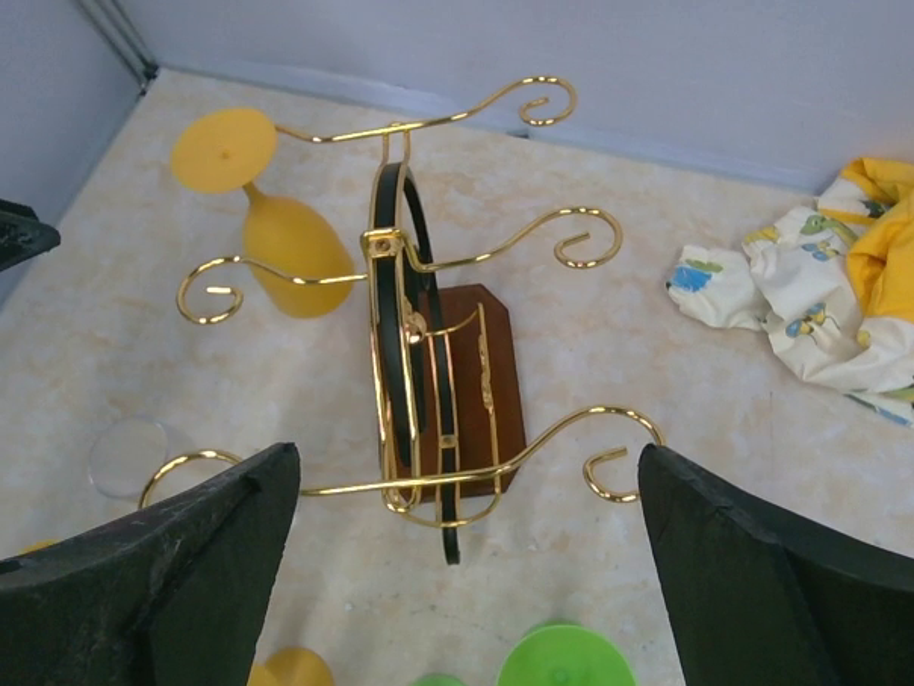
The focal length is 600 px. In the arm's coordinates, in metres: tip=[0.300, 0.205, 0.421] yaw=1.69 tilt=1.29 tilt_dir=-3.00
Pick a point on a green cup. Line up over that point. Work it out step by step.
Green cup: pixel (566, 677)
Spot straight below the gripper: (518, 577)
Error right in the image: about 0.032 m
Error up in the image: about -0.069 m
Image right, in the arm's axes = (cos(yaw), sin(yaw)) = (cos(1.69), sin(1.69)) = (-0.119, 0.993)
Image up, in the arm's axes = (-sin(yaw), cos(yaw)) = (-0.993, -0.119)
Move = error right * image right + error up * image up = 0.032 * (-0.119, 0.993) + (-0.069) * (-0.993, -0.119) = (0.065, 0.040) m
Target = tip + move = (0.300, 0.205) + (0.065, 0.040) = (0.365, 0.245) m
Distance to move = sqrt(0.065^2 + 0.040^2) = 0.076 m
Already lined up (within 0.02 m)? 0.076 >= 0.02, so no
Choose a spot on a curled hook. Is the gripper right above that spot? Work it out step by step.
Curled hook: pixel (327, 280)
Spot straight below the gripper: (518, 577)
Error right in the image: about -0.147 m
Error up in the image: about 0.220 m
Image right, in the arm's axes = (cos(yaw), sin(yaw)) = (cos(1.69), sin(1.69)) = (-0.119, 0.993)
Image up, in the arm's axes = (-sin(yaw), cos(yaw)) = (-0.993, -0.119)
Move = error right * image right + error up * image up = -0.147 * (-0.119, 0.993) + 0.220 * (-0.993, -0.119) = (-0.201, -0.172) m
Target = tip + move = (0.300, 0.205) + (-0.201, -0.172) = (0.099, 0.033) m
Distance to move = sqrt((-0.201)^2 + (-0.172)^2) = 0.265 m
Lined up (within 0.02 m)? 0.265 >= 0.02, so no
